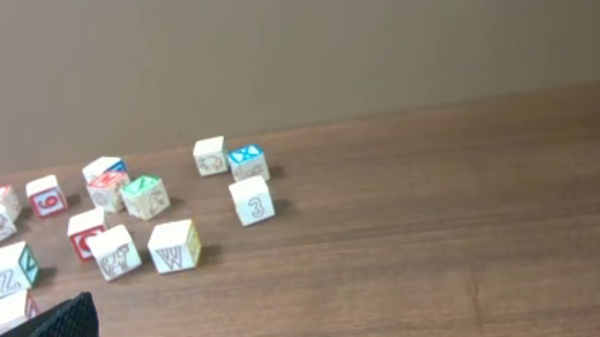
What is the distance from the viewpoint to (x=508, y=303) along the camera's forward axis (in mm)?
331

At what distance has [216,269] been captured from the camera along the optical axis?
43.2 centimetres

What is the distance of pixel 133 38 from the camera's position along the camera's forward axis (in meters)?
0.605

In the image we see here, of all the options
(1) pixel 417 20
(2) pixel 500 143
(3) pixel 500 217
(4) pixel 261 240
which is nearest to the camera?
(3) pixel 500 217

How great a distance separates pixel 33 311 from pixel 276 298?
0.183 meters

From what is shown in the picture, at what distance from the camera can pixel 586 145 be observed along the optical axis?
0.467m

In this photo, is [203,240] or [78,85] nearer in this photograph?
[203,240]

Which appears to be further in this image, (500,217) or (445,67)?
(445,67)

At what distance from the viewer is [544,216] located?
394 mm

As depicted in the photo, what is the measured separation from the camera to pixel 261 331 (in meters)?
0.362

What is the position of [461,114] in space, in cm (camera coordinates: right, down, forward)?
(18.3, -6.1, 57.8)

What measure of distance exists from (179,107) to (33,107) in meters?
0.176

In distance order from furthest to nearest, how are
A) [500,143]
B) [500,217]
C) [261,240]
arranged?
[500,143] → [261,240] → [500,217]

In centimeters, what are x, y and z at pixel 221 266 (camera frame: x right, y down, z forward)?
(-6.1, 7.8, 43.5)

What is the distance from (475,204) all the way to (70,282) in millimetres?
342

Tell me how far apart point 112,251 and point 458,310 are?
0.884 feet

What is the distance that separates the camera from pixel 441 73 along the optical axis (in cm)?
59.5

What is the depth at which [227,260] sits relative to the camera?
1.441 feet

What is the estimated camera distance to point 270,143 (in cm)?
61.6

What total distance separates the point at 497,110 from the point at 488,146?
82 mm

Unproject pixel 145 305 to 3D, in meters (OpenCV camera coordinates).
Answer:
(-0.115, 0.102, 0.415)

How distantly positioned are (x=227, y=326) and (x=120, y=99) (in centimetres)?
37.0

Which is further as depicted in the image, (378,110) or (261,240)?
(378,110)
